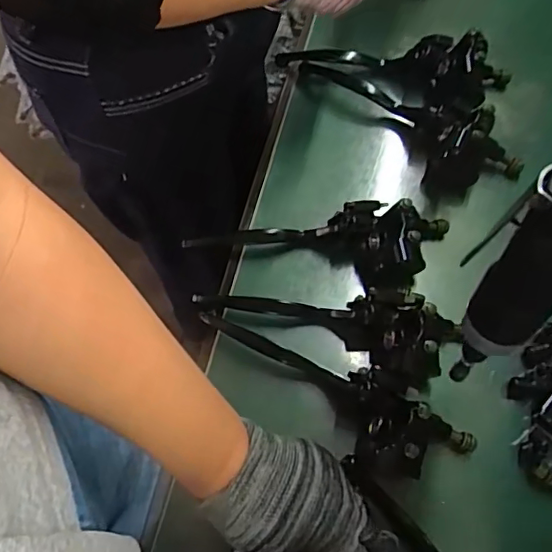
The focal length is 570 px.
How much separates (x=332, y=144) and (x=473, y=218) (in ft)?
0.59

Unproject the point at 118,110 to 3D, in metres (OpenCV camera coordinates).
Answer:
(-0.155, -0.162, 0.556)

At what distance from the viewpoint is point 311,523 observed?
1.168ft

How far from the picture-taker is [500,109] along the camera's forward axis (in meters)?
0.88

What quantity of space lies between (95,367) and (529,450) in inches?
14.52

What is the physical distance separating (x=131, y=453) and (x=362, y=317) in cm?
22.6

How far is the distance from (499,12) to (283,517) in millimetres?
748

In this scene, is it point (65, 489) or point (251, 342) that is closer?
point (65, 489)

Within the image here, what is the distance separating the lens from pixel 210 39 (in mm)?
537

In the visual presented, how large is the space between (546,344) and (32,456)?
430mm

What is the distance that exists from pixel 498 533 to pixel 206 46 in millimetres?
583

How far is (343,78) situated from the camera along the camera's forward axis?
2.105 feet

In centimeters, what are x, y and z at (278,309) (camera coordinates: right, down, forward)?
(0.2, 3.1, 51.9)

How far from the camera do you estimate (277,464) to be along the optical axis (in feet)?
1.24

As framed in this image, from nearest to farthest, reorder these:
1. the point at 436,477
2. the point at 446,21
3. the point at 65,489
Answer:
1. the point at 65,489
2. the point at 436,477
3. the point at 446,21

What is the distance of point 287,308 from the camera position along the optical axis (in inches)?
20.23

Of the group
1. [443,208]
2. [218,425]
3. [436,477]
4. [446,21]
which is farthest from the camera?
[446,21]

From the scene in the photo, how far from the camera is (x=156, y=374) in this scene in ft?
1.08

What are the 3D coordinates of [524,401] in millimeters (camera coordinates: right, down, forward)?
(225, 114, 513)

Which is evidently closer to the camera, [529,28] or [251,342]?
[251,342]

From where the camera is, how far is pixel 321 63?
0.66 meters

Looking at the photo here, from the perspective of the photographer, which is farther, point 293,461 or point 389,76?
point 389,76

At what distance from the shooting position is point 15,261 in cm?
25.9
